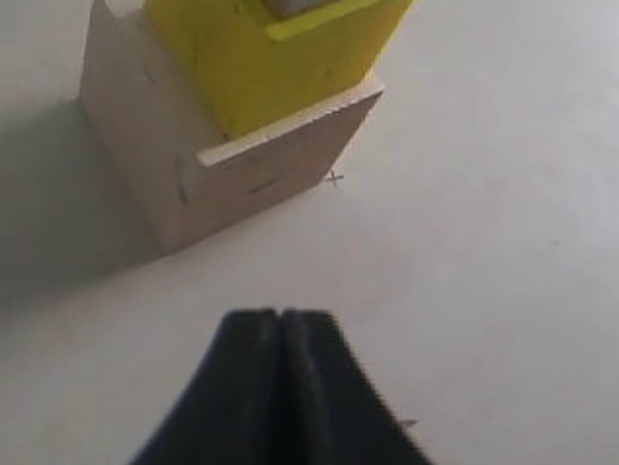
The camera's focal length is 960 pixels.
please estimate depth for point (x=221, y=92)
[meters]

0.306 m.

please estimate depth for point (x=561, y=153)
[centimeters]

45.4 cm.

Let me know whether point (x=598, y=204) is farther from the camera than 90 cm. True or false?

False.

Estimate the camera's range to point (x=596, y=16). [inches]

19.5 in.

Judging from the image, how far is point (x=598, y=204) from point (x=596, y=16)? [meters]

0.110 m.

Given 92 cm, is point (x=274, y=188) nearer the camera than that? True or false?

True.

